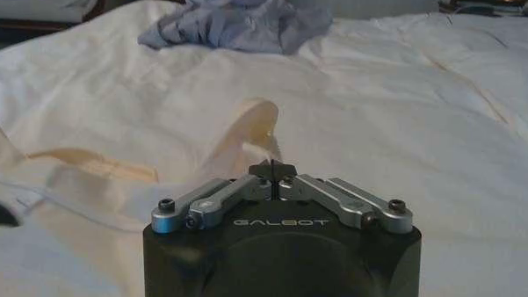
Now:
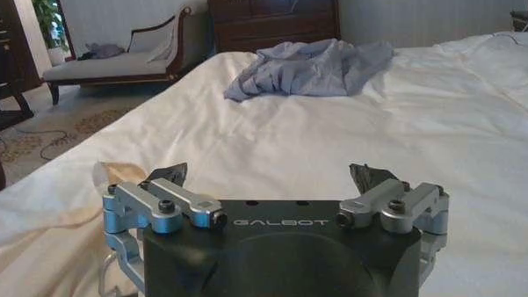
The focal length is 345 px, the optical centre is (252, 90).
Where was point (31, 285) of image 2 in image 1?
out of view
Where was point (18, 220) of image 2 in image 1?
out of view
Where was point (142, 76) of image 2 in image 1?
[53, 23]
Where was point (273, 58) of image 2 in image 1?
[203, 6]
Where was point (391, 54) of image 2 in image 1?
[330, 20]
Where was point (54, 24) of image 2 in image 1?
out of view
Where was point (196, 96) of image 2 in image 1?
[104, 38]
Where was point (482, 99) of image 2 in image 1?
[424, 69]
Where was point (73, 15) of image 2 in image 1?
out of view
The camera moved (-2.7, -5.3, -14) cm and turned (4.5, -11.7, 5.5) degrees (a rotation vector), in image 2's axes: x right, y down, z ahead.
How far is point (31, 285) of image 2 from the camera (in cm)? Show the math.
Match in image 1: out of view, so can't triangulate
Estimated depth ~ 41.0 cm
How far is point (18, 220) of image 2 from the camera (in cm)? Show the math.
Match in image 1: out of view, so can't triangulate
Estimated depth ~ 57.4 cm
